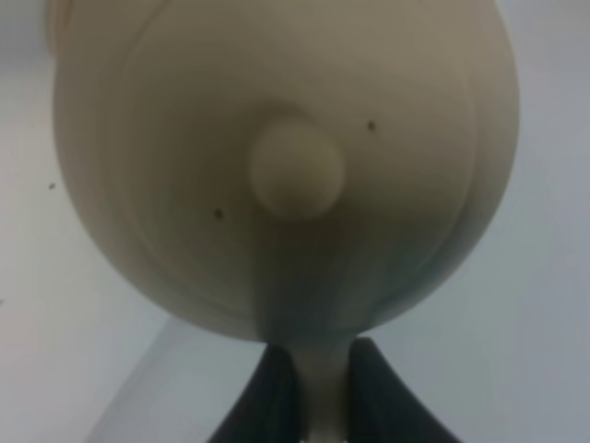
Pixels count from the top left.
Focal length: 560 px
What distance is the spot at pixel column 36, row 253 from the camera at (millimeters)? It's 273 mm away.
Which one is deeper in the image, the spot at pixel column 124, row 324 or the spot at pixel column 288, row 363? The spot at pixel column 124, row 324 is further.
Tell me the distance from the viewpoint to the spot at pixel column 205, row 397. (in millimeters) 548 mm or so.
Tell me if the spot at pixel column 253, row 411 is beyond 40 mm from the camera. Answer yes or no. Yes.
